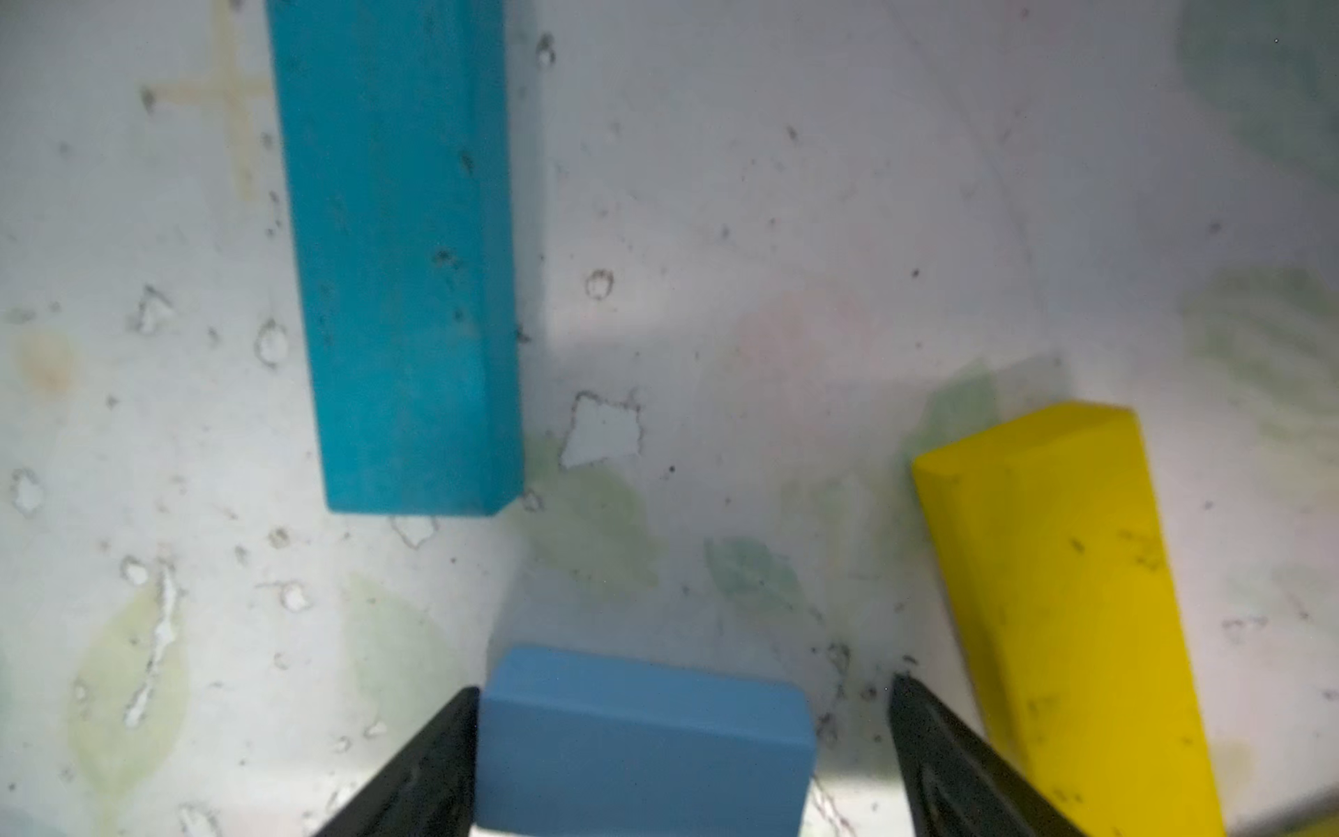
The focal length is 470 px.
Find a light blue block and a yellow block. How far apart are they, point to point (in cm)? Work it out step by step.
Light blue block: pixel (637, 746), depth ≈ 8.2 cm
Yellow block: pixel (1065, 616), depth ≈ 7.5 cm
Gap in the image plane ≈ 7.3 cm
Depth gap = 8.2 - 7.5 = 0.7 cm
Straight-line distance = sqrt(gap in the image plane^2 + depth gap^2) = sqrt(7.3^2 + 0.7^2) = 7.3 cm
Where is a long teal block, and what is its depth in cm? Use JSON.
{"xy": [406, 254], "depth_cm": 6.8}
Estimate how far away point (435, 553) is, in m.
0.093
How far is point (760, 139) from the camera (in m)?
0.077
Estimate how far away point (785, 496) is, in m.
0.088
